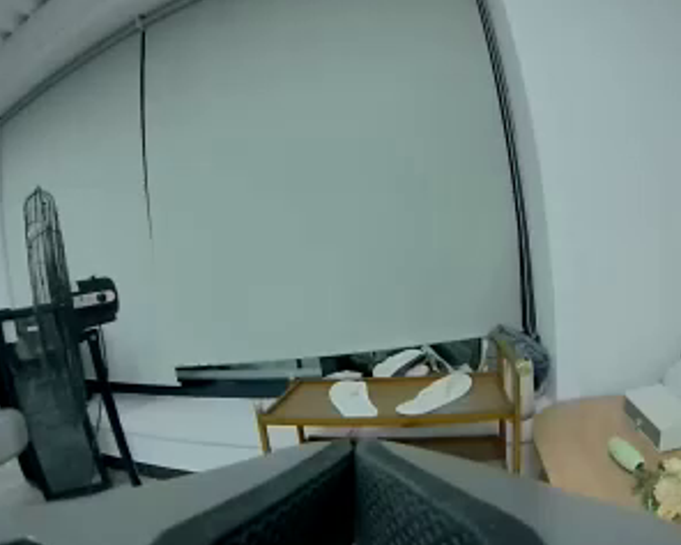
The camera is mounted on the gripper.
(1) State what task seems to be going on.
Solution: Possibly tidying or arranging slippers on a rack
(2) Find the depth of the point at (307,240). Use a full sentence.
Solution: The picture puts the point at (307,240) at a depth of 148 centimetres.
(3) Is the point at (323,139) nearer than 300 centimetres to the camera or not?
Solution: yes
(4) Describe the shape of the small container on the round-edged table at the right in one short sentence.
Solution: It is a rectangular box.
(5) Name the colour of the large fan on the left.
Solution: Black
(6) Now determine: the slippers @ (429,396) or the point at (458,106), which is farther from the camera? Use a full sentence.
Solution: Of the slippers @ (429,396) and the point at (458,106), the more remote from the camera is the point at (458,106).
